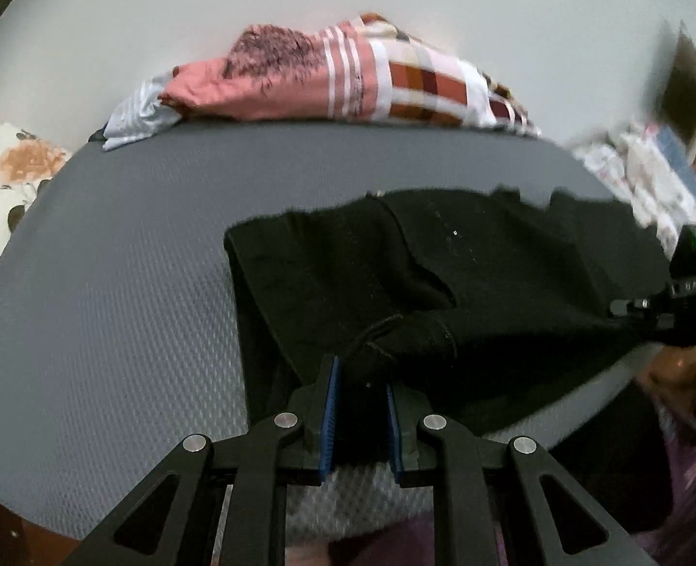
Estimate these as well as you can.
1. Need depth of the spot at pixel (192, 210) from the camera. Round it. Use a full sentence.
The range from the camera to the spot at pixel (192, 210) is 10 inches.
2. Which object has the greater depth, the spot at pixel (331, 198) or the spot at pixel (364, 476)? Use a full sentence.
Between the spot at pixel (331, 198) and the spot at pixel (364, 476), the object deeper in the scene is the spot at pixel (331, 198).
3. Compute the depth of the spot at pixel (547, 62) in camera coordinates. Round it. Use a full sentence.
The depth of the spot at pixel (547, 62) is 21 inches.
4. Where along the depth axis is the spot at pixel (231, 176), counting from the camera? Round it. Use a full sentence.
The camera sees the spot at pixel (231, 176) at a depth of 12 inches.
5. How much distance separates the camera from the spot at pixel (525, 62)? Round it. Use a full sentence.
Along the camera's viewing axis, the spot at pixel (525, 62) is 21 inches out.
